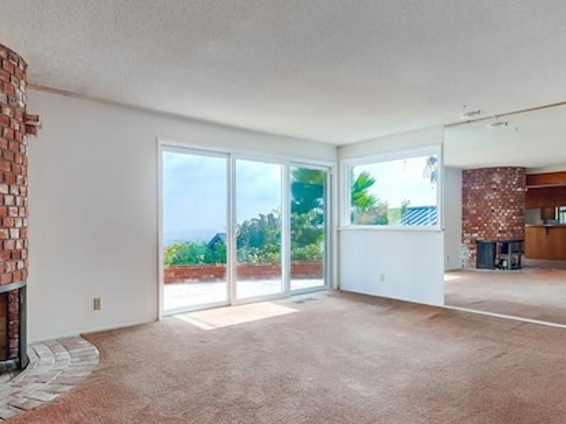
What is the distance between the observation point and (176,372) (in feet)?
9.26

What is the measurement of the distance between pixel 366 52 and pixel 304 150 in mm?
3112

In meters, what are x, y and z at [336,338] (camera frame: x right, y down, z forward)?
(0.48, 1.18, 3.76)

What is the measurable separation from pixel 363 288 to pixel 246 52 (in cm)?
421

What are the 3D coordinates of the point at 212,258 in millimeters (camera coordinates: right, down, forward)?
(-877, 570, 4860)

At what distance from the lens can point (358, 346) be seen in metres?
3.52

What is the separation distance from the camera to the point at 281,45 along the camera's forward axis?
9.13 ft

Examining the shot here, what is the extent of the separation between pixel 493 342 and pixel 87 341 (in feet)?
11.9

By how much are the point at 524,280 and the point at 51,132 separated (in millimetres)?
5750

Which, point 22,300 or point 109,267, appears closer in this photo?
point 22,300

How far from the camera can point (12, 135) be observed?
8.93ft

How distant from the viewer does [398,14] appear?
2.40m

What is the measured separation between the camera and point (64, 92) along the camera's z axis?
3.62m

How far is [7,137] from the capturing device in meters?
2.66

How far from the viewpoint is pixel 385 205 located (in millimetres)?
5913

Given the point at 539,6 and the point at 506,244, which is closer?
the point at 539,6

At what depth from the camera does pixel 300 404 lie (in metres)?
2.39

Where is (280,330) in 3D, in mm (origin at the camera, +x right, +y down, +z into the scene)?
(-37, 1184, 3984)

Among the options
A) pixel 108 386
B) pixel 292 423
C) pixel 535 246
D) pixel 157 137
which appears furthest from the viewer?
pixel 535 246

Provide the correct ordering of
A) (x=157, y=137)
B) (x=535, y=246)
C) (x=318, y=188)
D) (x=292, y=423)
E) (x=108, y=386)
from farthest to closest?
(x=318, y=188) > (x=535, y=246) > (x=157, y=137) > (x=108, y=386) > (x=292, y=423)

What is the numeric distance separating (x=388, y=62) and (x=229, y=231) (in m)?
2.73

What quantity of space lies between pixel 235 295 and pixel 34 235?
2471mm

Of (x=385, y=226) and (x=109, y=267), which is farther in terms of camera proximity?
(x=385, y=226)
